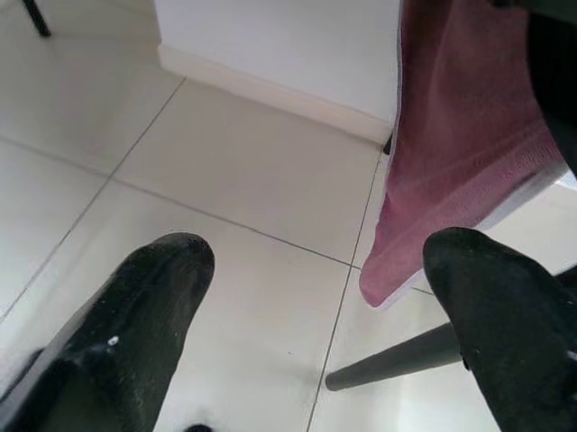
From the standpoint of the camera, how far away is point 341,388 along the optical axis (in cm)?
60.4

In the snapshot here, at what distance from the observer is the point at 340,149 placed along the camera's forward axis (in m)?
0.989

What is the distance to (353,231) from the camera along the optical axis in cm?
85.2

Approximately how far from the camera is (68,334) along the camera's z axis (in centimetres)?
5.9

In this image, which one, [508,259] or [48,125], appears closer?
[508,259]

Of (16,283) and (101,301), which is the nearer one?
(101,301)

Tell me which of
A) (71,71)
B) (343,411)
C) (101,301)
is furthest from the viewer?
(71,71)

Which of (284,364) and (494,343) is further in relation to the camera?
(284,364)

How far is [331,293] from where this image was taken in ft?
2.523

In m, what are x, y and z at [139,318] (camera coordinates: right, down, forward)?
(-0.026, 0.019, 0.063)

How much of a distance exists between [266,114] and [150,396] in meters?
0.986

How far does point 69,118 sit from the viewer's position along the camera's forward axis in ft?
2.900

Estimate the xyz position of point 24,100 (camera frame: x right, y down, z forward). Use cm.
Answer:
(-64.6, -26.4, 88.9)

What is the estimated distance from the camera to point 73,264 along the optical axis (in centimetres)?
71.3

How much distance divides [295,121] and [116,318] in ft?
3.262

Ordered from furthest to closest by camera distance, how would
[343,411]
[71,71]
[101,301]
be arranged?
[71,71]
[343,411]
[101,301]

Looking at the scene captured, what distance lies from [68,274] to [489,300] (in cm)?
78.7

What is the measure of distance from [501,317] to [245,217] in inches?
30.08

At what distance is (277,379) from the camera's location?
2.153 ft

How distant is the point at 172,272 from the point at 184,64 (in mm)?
1055

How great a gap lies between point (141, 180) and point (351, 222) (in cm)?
49.3

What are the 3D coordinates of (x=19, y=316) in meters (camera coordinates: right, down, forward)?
(-0.478, 0.193, 0.642)

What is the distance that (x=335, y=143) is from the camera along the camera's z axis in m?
1.003
